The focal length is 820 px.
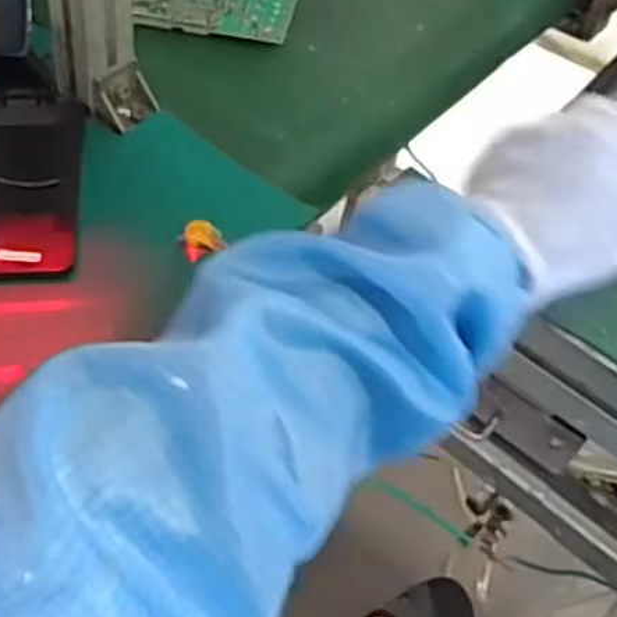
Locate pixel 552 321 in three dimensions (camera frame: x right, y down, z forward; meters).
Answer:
(0.123, 0.004, 0.449)

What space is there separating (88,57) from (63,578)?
1.188ft

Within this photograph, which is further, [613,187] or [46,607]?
[613,187]

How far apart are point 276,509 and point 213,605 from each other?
4.1 cm

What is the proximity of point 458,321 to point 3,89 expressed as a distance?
342 millimetres

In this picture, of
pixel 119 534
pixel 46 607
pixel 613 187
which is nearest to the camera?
pixel 46 607

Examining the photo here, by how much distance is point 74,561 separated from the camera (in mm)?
246

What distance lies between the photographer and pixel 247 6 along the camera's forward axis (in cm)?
60.5

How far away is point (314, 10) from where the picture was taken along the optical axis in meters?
0.62

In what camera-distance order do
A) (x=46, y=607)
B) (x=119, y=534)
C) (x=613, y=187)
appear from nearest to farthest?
(x=46, y=607) < (x=119, y=534) < (x=613, y=187)

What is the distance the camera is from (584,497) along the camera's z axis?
0.55 metres

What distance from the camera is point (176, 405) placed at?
0.954 feet

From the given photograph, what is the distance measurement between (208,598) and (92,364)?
0.09 meters

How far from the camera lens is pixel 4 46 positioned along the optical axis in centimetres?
35.5

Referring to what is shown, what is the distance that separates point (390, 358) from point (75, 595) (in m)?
0.15

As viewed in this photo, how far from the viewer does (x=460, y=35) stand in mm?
637

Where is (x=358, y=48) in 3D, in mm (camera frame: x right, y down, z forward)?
(37, -195, 604)

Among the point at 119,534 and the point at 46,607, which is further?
the point at 119,534

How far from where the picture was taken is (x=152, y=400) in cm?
29.1

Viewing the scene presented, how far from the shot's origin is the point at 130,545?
11.11 inches

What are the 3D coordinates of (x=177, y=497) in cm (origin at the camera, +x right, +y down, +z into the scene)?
(-4.6, 6.4, 28.8)

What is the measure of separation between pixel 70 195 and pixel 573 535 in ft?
1.25
